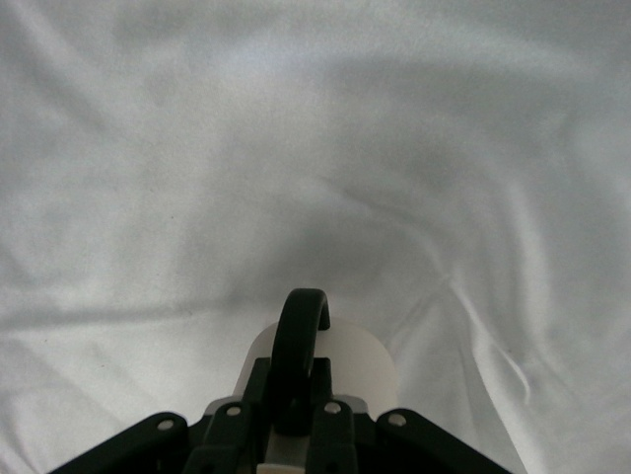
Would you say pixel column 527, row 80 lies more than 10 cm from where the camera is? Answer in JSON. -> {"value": true}
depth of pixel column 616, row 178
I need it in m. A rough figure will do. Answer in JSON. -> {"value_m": 0.20}
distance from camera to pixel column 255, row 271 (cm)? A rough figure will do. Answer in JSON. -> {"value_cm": 26}
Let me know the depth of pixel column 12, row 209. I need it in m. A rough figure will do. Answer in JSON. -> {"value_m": 0.26}
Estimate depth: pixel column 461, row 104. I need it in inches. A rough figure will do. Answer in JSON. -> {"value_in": 7}
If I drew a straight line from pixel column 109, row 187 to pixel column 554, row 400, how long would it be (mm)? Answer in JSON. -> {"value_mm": 345}
